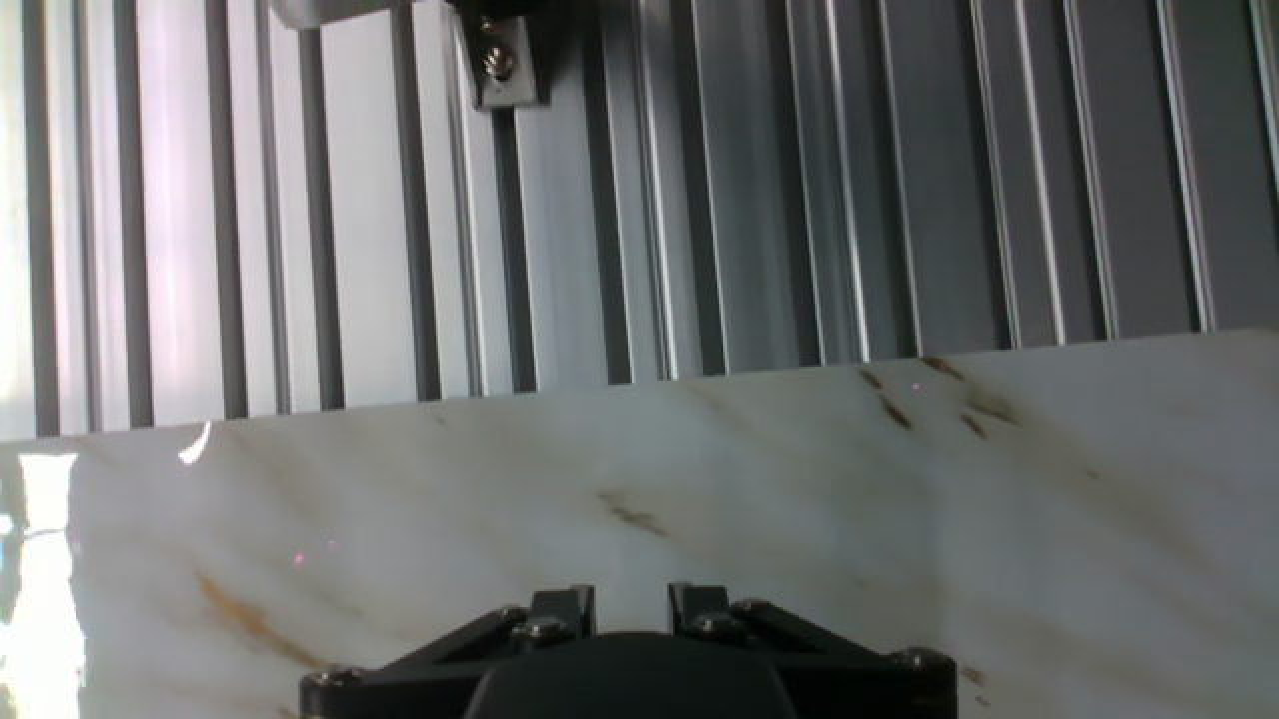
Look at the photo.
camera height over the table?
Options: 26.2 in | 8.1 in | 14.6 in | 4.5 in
14.6 in
